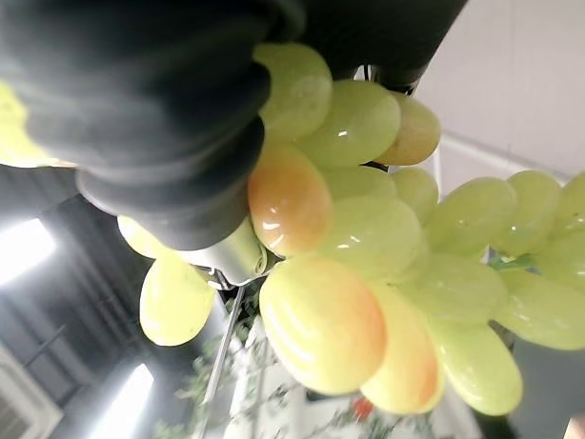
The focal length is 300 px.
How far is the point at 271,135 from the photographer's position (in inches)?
2.95

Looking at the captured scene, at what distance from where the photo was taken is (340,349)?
0.222 ft

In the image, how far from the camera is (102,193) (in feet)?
0.188

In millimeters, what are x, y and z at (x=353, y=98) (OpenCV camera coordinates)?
(16, -33, 85)

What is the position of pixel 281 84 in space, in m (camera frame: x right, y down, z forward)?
(-0.003, -0.030, 0.070)

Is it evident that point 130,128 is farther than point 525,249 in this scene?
No

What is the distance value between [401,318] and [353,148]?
0.052 m

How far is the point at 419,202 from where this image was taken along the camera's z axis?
11.0 cm

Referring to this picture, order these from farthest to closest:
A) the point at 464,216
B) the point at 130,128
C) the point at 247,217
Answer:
1. the point at 464,216
2. the point at 247,217
3. the point at 130,128

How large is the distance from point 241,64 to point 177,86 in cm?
1.3

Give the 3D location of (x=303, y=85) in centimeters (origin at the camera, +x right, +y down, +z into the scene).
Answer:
(0.2, -3.1, 7.2)

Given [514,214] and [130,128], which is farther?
[514,214]

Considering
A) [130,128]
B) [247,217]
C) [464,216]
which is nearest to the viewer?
[130,128]

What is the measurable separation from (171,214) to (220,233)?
1.4cm

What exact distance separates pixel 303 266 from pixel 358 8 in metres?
0.061

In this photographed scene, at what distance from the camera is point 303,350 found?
70 millimetres

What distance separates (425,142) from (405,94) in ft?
0.058

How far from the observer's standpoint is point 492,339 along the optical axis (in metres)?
0.096

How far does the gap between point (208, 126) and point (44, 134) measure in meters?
0.027

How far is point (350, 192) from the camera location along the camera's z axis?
0.299 ft

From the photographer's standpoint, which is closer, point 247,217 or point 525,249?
point 247,217

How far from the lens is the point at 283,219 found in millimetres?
71

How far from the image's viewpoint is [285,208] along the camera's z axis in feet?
0.230
